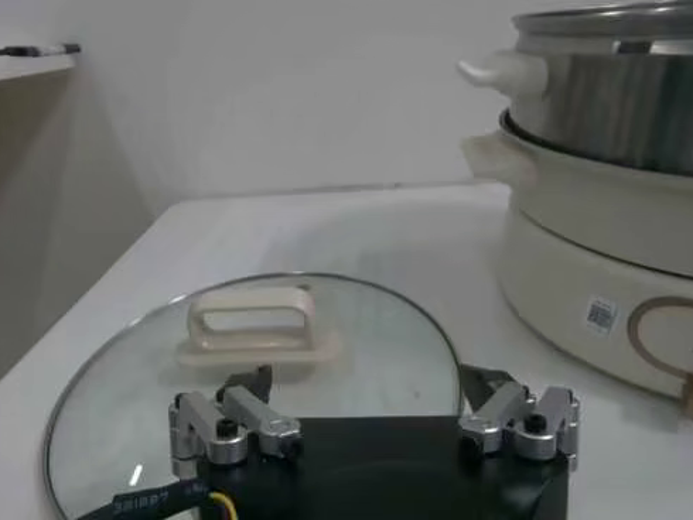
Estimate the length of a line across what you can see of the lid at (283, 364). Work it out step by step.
Real span ≈ 29.1 cm
Edges: (47, 429), (436, 322)
Span in pixels = sqrt((436 - 47)^2 + (429 - 322)^2) = 403 px
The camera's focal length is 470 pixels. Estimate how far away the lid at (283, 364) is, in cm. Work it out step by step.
Depth = focal length * real span / span in pixels = 470 * 29.1 / 403 = 33.9 cm
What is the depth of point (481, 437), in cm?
15.0
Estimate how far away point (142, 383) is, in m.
0.34
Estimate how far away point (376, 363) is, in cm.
34.3
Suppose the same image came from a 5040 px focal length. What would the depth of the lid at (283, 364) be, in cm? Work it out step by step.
Depth = focal length * real span / span in pixels = 5040 * 29.1 / 403 = 363.9 cm
